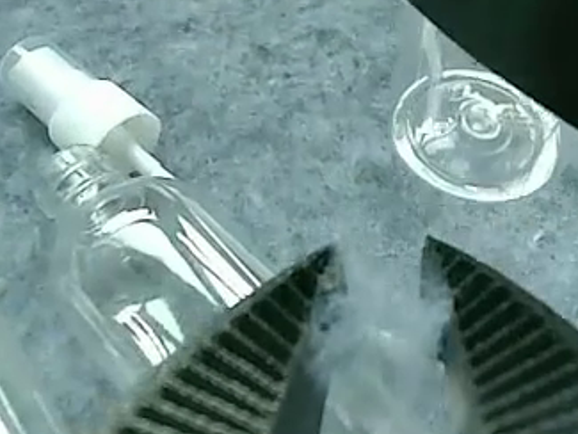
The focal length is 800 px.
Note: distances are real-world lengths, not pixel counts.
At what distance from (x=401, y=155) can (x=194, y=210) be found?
0.060m

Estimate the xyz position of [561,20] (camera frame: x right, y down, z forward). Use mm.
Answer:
(33, -24, 93)

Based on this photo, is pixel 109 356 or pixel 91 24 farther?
pixel 91 24

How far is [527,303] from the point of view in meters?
0.114

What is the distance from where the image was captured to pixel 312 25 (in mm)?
252

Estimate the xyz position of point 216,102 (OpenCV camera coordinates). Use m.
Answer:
(-0.021, -0.033, 0.236)

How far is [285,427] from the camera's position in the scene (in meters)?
0.103

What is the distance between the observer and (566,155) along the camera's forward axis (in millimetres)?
234

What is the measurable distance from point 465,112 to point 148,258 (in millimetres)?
99

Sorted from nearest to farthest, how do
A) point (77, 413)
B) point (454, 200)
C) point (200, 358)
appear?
point (200, 358), point (77, 413), point (454, 200)

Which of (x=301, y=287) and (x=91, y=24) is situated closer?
(x=301, y=287)

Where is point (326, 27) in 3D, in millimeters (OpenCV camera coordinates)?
(12, -60, 252)

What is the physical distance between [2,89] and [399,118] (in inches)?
4.40

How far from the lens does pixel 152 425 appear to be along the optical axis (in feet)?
0.326

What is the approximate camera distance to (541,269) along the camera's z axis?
0.708 ft

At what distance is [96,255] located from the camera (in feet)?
0.693

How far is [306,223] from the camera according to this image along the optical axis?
0.219 m

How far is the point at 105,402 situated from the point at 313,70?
0.111 meters

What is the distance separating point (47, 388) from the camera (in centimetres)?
19.5

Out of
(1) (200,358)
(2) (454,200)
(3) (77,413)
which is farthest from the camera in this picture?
(2) (454,200)

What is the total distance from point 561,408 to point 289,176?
0.455 ft

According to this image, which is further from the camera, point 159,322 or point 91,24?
point 91,24
